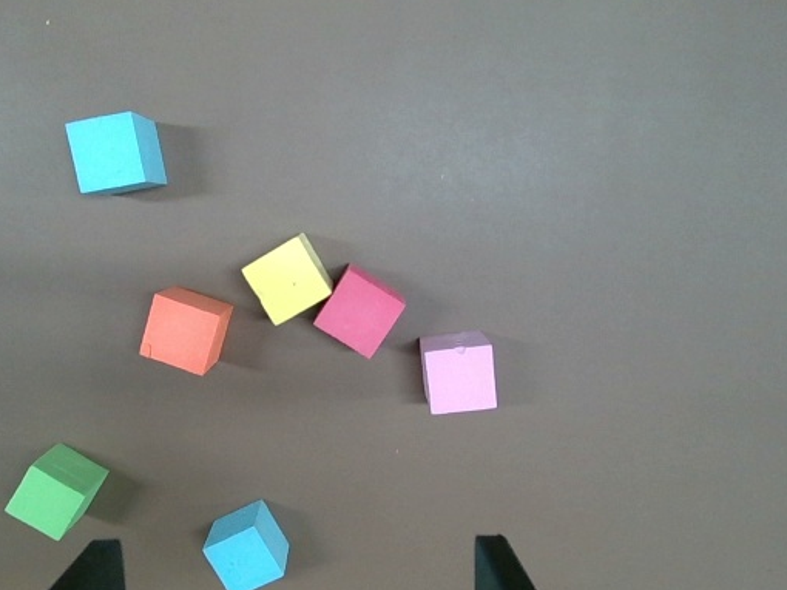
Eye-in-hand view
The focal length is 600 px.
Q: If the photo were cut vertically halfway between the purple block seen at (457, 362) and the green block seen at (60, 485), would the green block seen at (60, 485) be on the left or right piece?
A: Left
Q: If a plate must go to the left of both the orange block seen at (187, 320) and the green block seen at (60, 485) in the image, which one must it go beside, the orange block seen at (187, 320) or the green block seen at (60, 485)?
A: The green block
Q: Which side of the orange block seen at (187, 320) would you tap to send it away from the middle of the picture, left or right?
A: Right
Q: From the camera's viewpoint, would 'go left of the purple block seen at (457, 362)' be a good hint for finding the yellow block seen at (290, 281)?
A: Yes
